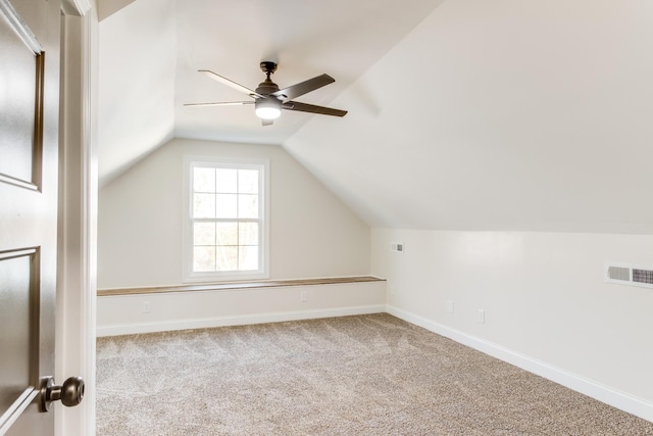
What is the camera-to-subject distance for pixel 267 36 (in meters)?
2.38

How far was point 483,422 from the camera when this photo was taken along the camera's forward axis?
246cm

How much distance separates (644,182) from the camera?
87.3 inches

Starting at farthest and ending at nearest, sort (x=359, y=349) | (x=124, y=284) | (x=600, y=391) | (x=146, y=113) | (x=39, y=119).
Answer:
(x=124, y=284)
(x=359, y=349)
(x=146, y=113)
(x=600, y=391)
(x=39, y=119)

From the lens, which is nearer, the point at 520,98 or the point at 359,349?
the point at 520,98

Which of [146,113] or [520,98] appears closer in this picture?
[520,98]

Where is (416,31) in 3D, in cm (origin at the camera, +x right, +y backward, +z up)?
(52, -230, 108)

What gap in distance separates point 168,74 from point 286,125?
165cm

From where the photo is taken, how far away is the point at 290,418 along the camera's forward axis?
100.0 inches

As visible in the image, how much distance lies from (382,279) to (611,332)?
307cm

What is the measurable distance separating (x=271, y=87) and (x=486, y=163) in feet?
5.38

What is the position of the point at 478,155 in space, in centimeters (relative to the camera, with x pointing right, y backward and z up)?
(111, -290, 46)

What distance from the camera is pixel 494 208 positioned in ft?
11.1

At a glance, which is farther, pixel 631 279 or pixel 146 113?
pixel 146 113

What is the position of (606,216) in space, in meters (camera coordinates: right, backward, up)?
(1.86, -2.63, 0.01)

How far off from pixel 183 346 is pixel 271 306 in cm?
127

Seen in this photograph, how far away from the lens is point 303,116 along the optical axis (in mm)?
4008

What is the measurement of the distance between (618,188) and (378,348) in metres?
2.47

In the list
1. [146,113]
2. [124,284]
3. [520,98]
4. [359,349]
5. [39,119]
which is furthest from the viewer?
[124,284]

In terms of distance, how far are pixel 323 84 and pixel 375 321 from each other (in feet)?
11.0

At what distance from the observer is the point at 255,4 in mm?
2055

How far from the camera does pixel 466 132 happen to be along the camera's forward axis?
2752mm

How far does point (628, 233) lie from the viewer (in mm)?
2621
